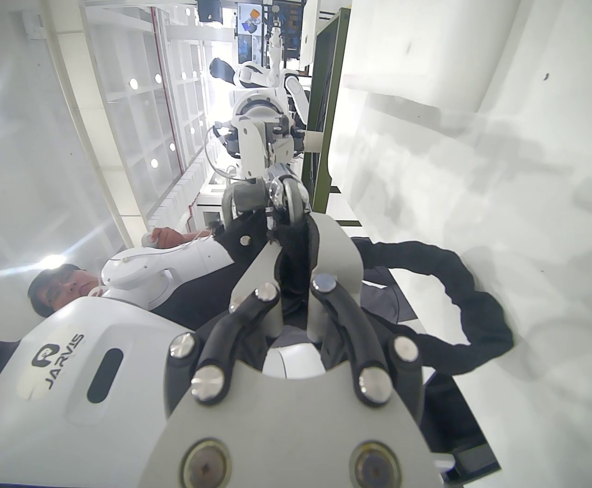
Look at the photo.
**Question:** Which sits in front relative to the camera, the lock at pixel column 286, row 240 or the surface at column 322, row 315?
**Answer:** the surface at column 322, row 315

**Question:** closer to camera: the surface at column 362, row 133 or the surface at column 88, row 160?
**Answer:** the surface at column 362, row 133

**Question:** Using depth, how far is the lock at pixel column 286, row 240 from the surface at column 102, row 367? Give it in m.
**Answer:** 0.34 meters

**Question:** How far apart, point to point, are the surface at column 362, row 133 and the surface at column 114, row 96? Give it in m.
**Answer:** 5.40 meters

**Question:** Say whether the surface at column 114, row 96 is located less than 8 meters from the camera that shot this. Return a boolean.
**Answer:** true

**Question:** What's the distance to the surface at column 121, row 394 from the camera position? Give it in m.
**Answer:** 0.27 meters

**Question:** Please identify which of the surface at column 102, row 367 and the surface at column 95, row 444 is nearest the camera.
**Answer:** the surface at column 95, row 444

**Question:** If you stretched a string from the surface at column 121, row 394 straight to the surface at column 88, row 160, how long would it be? Give it in m.
**Answer:** 5.14 meters

